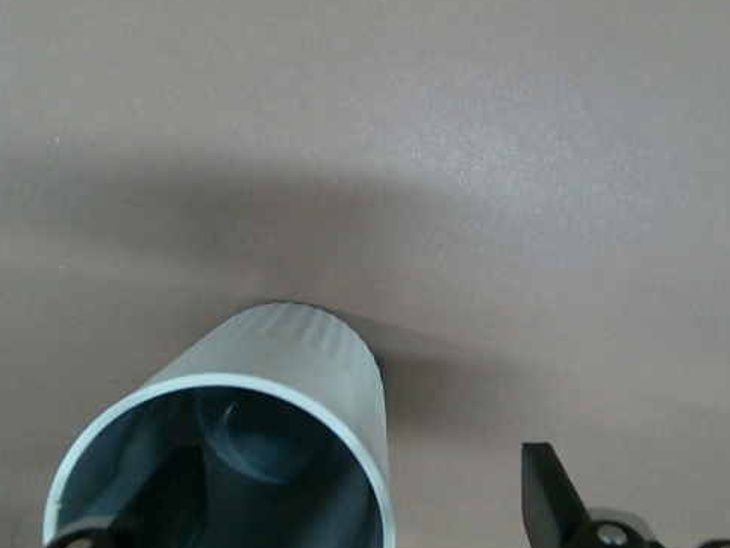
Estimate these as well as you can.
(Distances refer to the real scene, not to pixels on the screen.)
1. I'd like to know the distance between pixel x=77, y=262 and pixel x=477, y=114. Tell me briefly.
162 mm
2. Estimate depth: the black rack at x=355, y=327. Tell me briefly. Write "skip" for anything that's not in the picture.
skip
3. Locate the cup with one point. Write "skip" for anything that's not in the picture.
x=277, y=426
